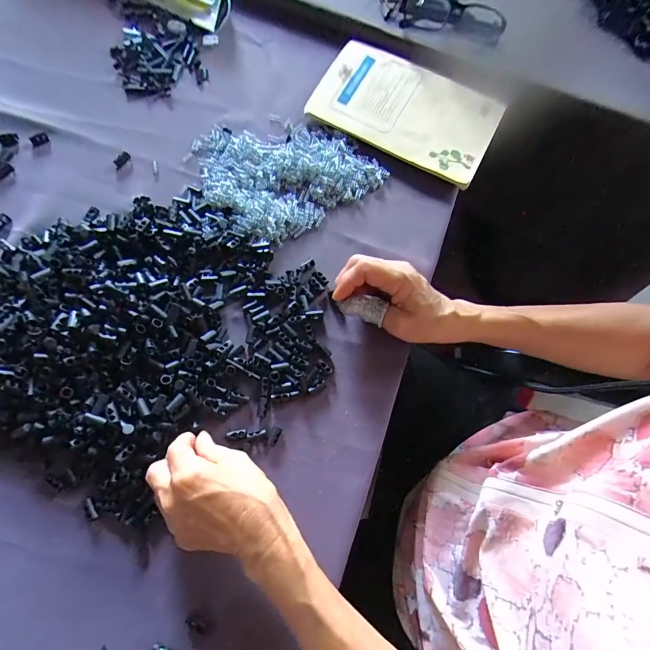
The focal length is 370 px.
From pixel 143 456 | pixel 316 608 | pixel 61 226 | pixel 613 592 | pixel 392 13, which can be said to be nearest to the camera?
pixel 613 592

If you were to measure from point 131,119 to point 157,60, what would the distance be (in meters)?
0.083

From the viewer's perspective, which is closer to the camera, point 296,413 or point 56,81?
point 296,413

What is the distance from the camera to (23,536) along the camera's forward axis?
293mm

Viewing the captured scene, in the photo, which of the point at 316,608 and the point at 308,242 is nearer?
the point at 316,608

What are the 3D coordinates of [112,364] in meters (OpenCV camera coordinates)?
(-0.188, 0.037, 0.321)

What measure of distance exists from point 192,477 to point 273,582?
92mm

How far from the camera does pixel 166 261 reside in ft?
1.223

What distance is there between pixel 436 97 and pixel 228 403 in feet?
1.402

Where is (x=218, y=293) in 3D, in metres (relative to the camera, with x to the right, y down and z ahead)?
(-0.107, -0.029, 0.370)

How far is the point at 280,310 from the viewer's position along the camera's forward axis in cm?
37.1

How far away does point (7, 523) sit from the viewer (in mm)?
296

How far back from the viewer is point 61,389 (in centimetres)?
30.5

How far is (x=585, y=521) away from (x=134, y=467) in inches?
13.40

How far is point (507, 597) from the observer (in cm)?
25.6

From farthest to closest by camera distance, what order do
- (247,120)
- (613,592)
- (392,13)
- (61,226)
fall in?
(392,13) → (247,120) → (61,226) → (613,592)

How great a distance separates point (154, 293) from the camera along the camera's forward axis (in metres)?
0.350

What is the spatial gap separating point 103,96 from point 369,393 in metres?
0.461

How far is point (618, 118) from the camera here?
0.461 metres

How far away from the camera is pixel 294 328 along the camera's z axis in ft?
1.199

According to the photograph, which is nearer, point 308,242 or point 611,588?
point 611,588

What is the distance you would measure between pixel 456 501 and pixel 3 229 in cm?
52.9

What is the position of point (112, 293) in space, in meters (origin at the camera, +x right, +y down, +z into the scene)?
(-0.192, -0.026, 0.334)
